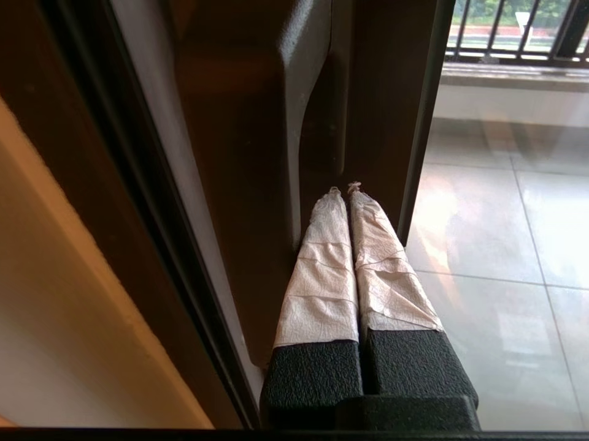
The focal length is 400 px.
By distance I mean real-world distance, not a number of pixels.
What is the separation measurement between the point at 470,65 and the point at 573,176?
1.826 ft

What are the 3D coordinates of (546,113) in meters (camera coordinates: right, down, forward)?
(0.901, -0.381, 1.386)

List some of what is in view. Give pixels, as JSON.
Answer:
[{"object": "handle", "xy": [305, 90]}]

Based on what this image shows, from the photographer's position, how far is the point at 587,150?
1.436 m

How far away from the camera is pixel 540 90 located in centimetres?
137.8

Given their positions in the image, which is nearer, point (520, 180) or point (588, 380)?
point (588, 380)

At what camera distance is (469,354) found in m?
1.037

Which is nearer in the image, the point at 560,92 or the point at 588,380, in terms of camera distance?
the point at 588,380

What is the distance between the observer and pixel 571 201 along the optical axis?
137.1cm

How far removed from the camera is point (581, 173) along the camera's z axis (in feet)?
4.672

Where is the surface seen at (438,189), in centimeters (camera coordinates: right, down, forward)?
(53.3, -11.1, 144.9)

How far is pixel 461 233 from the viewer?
1.312m

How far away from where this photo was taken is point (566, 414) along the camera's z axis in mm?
923

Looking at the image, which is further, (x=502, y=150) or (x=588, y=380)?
(x=502, y=150)

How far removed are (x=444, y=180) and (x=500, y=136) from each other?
268 mm

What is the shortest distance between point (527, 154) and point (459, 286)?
0.673m

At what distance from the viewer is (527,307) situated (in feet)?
3.667

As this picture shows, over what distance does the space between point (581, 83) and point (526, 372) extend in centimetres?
103.3
